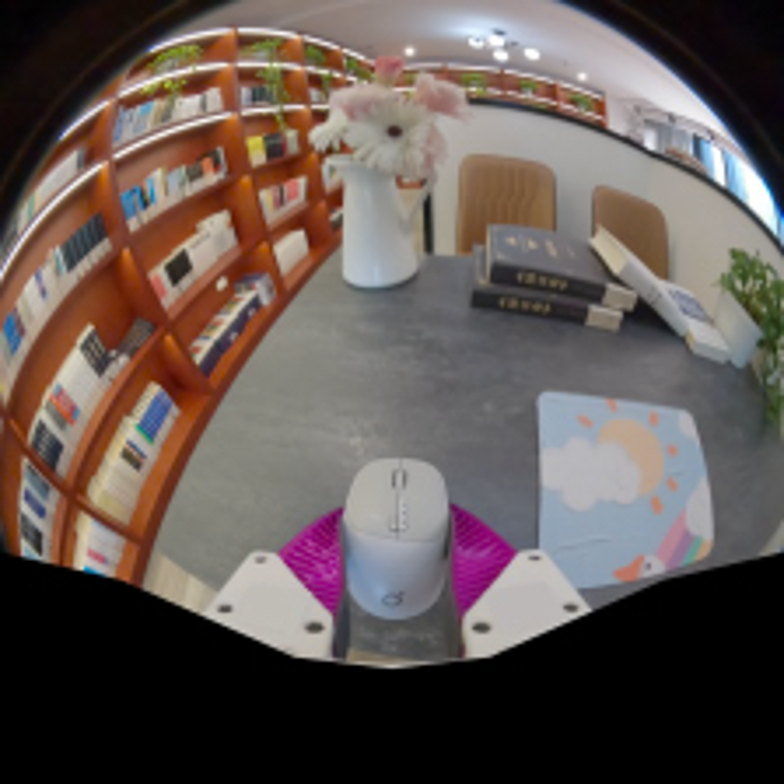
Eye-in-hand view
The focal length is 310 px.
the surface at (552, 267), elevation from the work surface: 6.4cm
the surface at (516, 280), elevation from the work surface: 4.3cm
